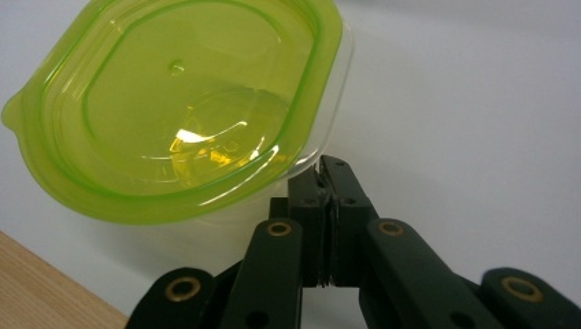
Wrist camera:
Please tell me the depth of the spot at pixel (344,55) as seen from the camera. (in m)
0.169 meters, roughly.
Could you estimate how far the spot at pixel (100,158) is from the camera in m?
It's roughly 0.165 meters from the lens.
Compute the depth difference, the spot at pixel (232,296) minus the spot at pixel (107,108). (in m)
Estimated -0.126 meters.
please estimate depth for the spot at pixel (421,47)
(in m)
Its depth is about 0.163 meters.
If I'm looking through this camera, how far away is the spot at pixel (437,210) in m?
0.131 meters from the camera.
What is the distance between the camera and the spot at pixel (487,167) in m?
Close to 0.135 meters.
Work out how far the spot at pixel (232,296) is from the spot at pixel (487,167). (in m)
It comes to 0.132 meters.
